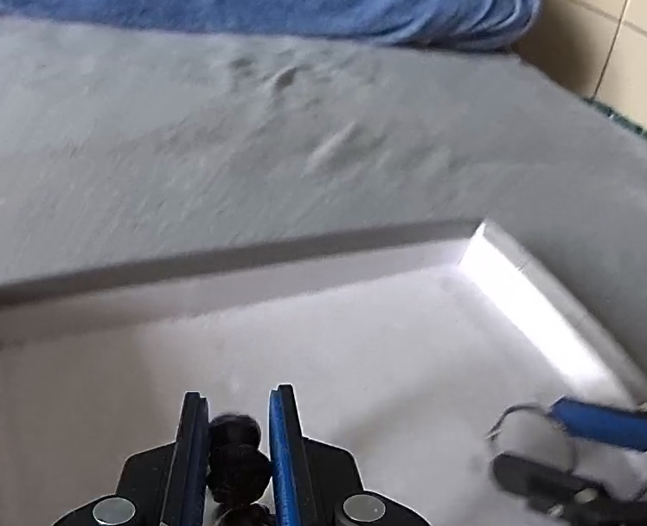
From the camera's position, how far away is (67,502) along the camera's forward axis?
16.4cm

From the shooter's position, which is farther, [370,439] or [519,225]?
[519,225]

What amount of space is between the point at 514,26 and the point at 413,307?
2.881 ft

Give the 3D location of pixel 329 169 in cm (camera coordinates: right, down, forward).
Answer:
(0.6, -7.7, 43.2)

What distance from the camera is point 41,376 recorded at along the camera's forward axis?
204 mm

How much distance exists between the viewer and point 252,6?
808 millimetres

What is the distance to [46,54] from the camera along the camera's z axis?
0.54 meters

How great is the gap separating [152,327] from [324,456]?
0.17 m

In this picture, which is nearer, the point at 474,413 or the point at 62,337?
the point at 62,337

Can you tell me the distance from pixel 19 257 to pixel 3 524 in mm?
172

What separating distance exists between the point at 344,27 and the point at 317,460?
895 mm

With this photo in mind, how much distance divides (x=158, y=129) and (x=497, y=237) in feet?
0.93

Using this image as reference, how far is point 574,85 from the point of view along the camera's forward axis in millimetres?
1496

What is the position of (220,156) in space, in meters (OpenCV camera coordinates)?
(-0.080, -0.085, 0.409)

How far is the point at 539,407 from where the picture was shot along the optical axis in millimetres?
262

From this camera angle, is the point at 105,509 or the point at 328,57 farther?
the point at 328,57

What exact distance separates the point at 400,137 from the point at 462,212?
131 millimetres

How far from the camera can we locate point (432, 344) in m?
0.28

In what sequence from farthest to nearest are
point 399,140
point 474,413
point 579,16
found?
point 579,16
point 399,140
point 474,413

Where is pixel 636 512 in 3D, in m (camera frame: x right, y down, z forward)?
(0.111, 0.083, 0.146)

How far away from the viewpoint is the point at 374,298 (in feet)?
0.98

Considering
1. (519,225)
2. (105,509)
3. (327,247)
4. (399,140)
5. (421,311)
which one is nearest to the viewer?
(105,509)

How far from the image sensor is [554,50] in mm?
1543
